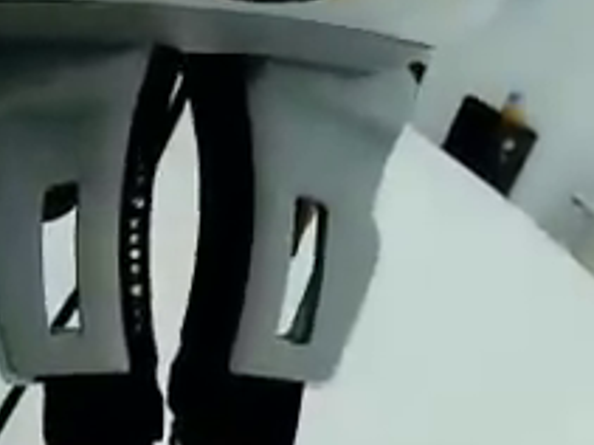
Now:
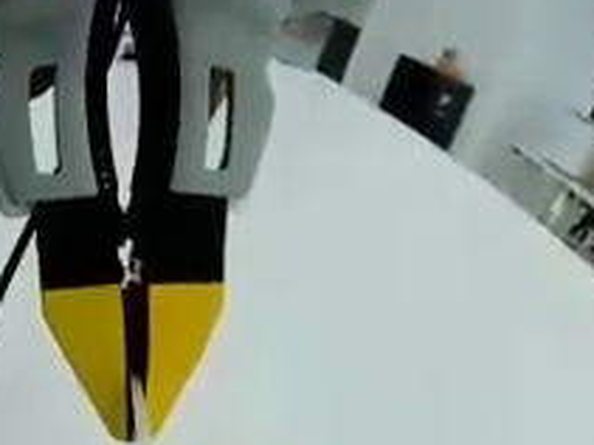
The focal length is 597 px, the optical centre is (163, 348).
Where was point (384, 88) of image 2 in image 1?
[447, 129]
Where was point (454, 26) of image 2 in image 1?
[521, 69]
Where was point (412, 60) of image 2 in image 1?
[478, 102]
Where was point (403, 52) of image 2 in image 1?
[470, 92]
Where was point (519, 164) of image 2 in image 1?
[578, 215]
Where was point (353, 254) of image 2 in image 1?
[410, 315]
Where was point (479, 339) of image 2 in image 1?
[533, 415]
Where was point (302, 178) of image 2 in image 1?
hidden
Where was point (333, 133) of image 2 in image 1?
[396, 177]
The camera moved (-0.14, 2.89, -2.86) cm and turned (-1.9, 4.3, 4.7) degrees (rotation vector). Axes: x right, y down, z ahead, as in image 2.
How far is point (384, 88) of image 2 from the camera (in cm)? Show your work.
Match in image 1: (447, 129)
Lens distortion: too large to triangulate
Estimated depth ≈ 242.7 cm
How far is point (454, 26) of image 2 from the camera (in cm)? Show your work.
Match in image 1: (521, 69)
Lens distortion: too large to triangulate
Estimated depth ≈ 210.3 cm
